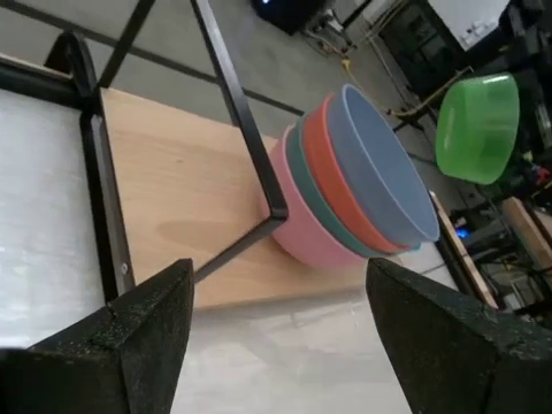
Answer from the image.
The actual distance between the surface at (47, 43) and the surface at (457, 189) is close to 3.432 metres.
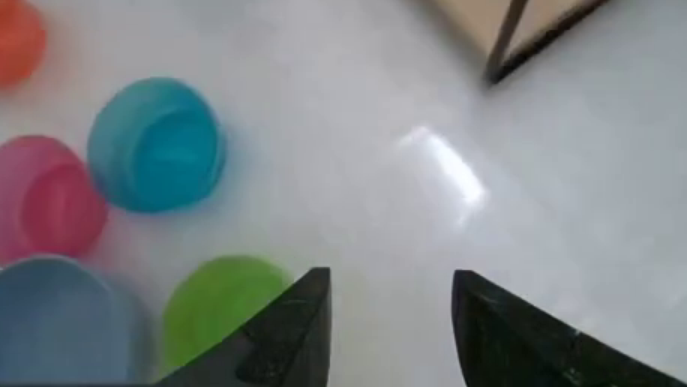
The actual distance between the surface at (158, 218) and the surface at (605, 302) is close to 0.396 metres.
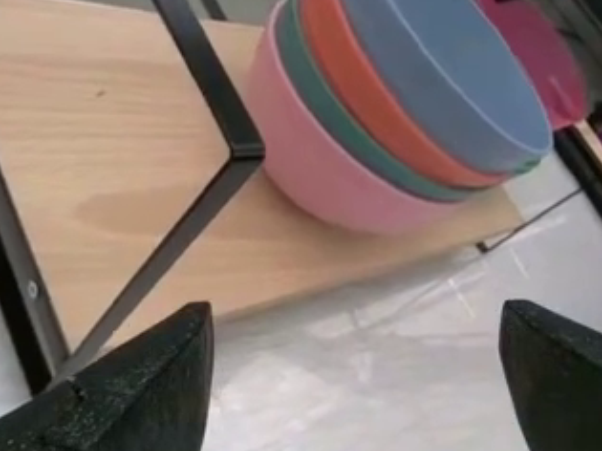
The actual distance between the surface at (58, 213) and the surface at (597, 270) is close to 0.580 metres.
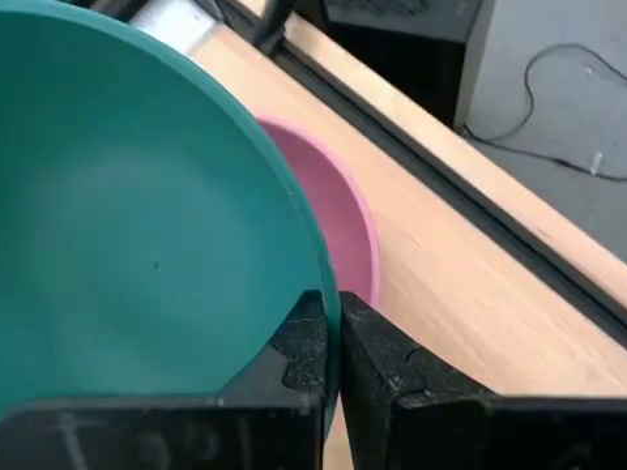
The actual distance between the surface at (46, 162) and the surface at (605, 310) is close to 0.272 metres.
